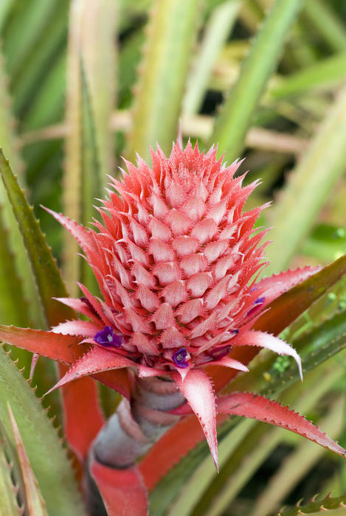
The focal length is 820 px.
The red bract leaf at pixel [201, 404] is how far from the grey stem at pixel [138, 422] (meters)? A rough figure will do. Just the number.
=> 0.07
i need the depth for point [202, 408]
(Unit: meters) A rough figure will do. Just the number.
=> 0.33
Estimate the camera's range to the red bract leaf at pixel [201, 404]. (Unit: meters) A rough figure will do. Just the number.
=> 0.33
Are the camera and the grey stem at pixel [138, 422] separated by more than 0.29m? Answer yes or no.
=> yes
